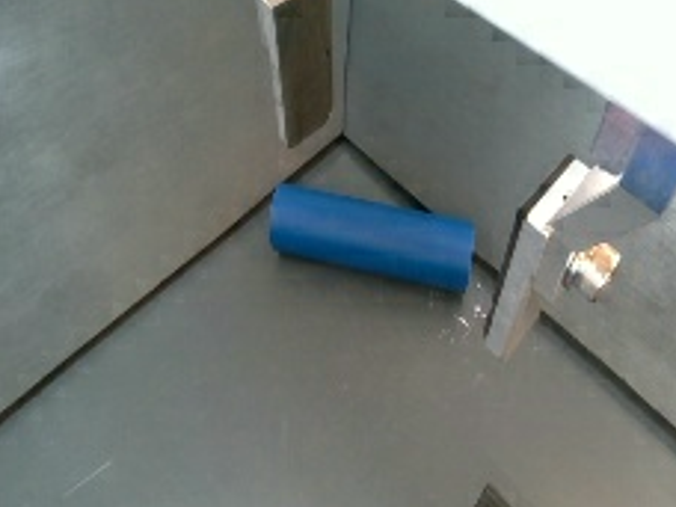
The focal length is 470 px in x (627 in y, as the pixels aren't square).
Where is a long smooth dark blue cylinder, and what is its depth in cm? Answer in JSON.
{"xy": [363, 235], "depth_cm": 33.6}
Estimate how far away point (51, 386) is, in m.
0.32
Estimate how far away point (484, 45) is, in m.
0.36
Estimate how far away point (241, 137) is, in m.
0.38
